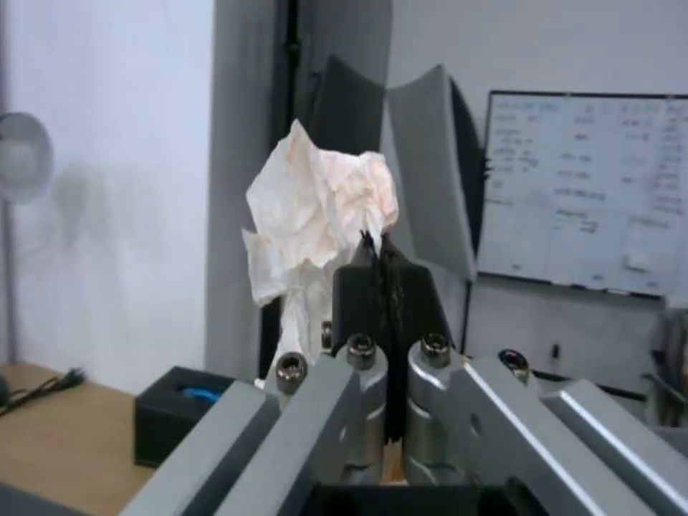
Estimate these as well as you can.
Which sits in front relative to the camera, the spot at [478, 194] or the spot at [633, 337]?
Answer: spot at [478, 194]
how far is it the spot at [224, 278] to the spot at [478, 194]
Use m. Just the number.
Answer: 1.24
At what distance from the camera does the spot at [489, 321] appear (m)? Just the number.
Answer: 2.74
